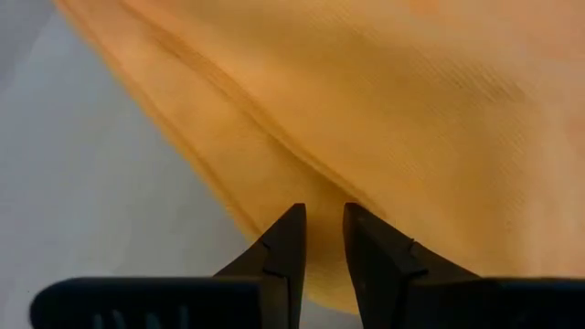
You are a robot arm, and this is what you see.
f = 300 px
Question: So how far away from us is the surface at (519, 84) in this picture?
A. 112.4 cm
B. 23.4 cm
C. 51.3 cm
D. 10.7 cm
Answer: D

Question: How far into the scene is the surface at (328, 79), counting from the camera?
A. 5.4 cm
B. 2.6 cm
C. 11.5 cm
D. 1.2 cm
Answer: C

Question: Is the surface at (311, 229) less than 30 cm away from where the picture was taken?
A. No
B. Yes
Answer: B

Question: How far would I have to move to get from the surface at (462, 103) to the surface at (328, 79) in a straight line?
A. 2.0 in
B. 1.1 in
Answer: A

